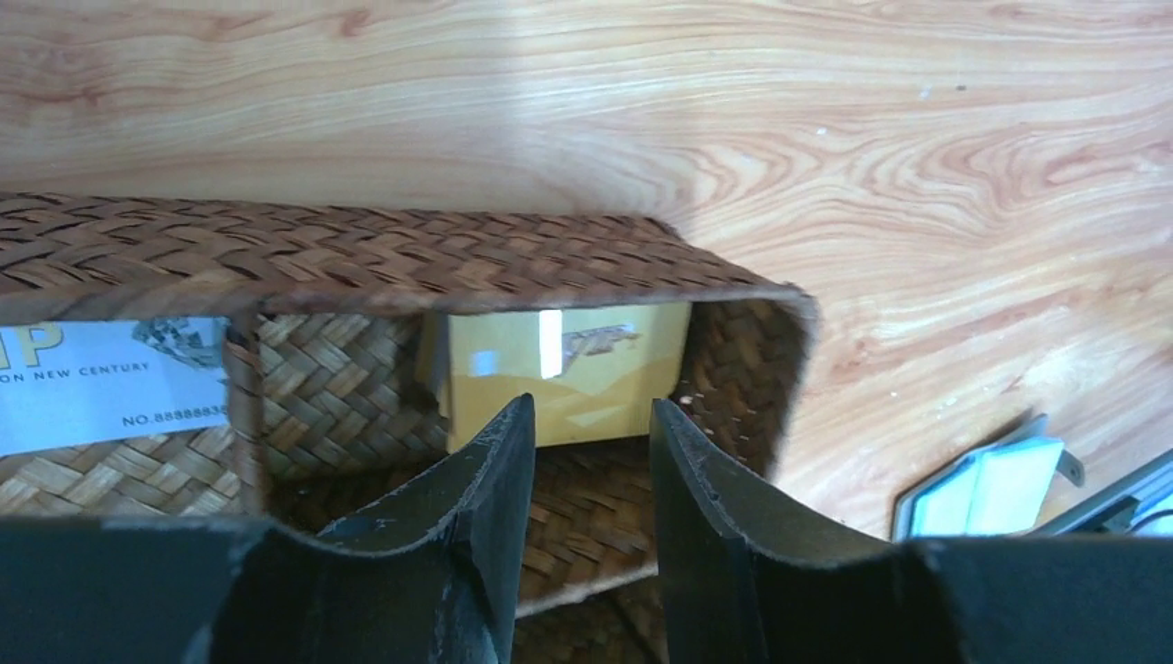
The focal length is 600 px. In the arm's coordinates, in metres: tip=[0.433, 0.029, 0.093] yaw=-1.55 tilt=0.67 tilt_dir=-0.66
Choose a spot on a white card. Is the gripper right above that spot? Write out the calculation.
White card: at (111, 381)
Where the gripper would land: (521, 338)
Gap right in the picture ~ -0.110 m
Gap up in the picture ~ 0.001 m
Picture right, in the arm's axes = (cos(yaw), sin(yaw)) = (cos(-1.55), sin(-1.55)) = (0.021, -1.000)
Picture up, in the arm's axes = (-sin(yaw), cos(yaw)) = (1.000, 0.021)
Move = gap right * picture right + gap up * picture up = -0.110 * (0.021, -1.000) + 0.001 * (1.000, 0.021) = (-0.001, 0.110) m
New position = tip + move = (0.433, 0.029) + (-0.001, 0.110) = (0.432, 0.139) m
Length of the move = sqrt((-0.001)**2 + 0.110**2) = 0.110 m
Lined up (within 0.02 m)? 0.110 >= 0.02, so no
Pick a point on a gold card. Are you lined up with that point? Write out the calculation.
Gold card: at (567, 365)
Where the gripper would land: (521, 338)
Gap right in the picture ~ 0.017 m
Gap up in the picture ~ -0.013 m
Picture right, in the arm's axes = (cos(yaw), sin(yaw)) = (cos(-1.55), sin(-1.55)) = (0.021, -1.000)
Picture up, in the arm's axes = (-sin(yaw), cos(yaw)) = (1.000, 0.021)
Move = gap right * picture right + gap up * picture up = 0.017 * (0.021, -1.000) + (-0.013) * (1.000, 0.021) = (-0.013, -0.017) m
New position = tip + move = (0.433, 0.029) + (-0.013, -0.017) = (0.420, 0.012) m
Length of the move = sqrt((-0.013)**2 + (-0.017)**2) = 0.021 m
Lined up (within 0.02 m)? 0.021 >= 0.02, so no
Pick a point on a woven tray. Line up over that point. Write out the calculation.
Woven tray: at (417, 255)
Where the gripper would land: (521, 338)
Gap right in the picture ~ -0.033 m
Gap up in the picture ~ 0.036 m
Picture right, in the arm's axes = (cos(yaw), sin(yaw)) = (cos(-1.55), sin(-1.55)) = (0.021, -1.000)
Picture up, in the arm's axes = (-sin(yaw), cos(yaw)) = (1.000, 0.021)
Move = gap right * picture right + gap up * picture up = -0.033 * (0.021, -1.000) + 0.036 * (1.000, 0.021) = (0.035, 0.034) m
New position = tip + move = (0.433, 0.029) + (0.035, 0.034) = (0.468, 0.063) m
Length of the move = sqrt(0.035**2 + 0.034**2) = 0.049 m
Lined up to begin with (within 0.02 m)? 0.049 >= 0.02, so no
